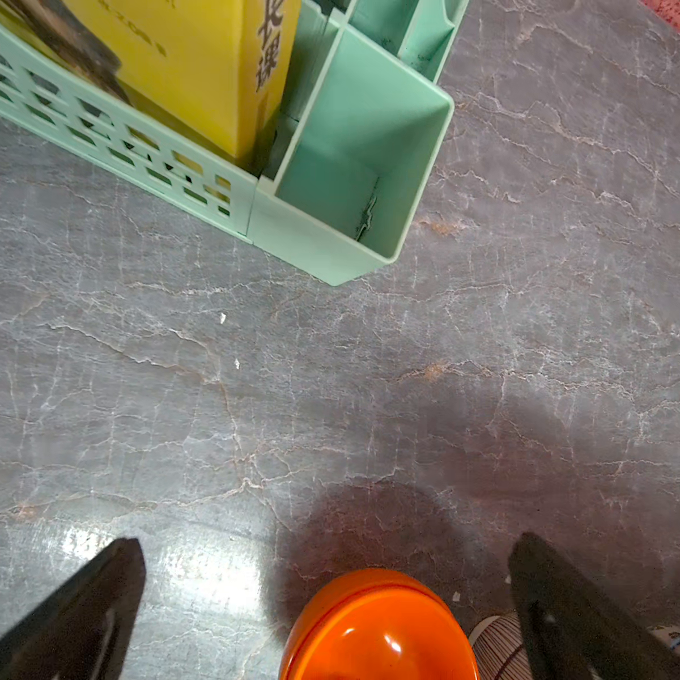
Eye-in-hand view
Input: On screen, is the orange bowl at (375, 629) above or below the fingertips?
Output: below
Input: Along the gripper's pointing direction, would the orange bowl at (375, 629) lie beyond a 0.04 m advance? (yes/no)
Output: yes
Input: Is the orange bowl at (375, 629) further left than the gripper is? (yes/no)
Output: no
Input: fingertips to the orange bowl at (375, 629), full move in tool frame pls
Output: right: 0.030 m, down: 0.157 m, forward: 0.066 m
